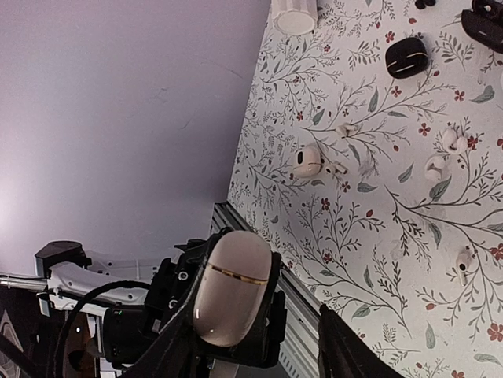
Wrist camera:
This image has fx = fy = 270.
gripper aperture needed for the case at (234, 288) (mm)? Maybe 22mm.
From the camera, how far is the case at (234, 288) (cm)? About 8.6cm from the camera.
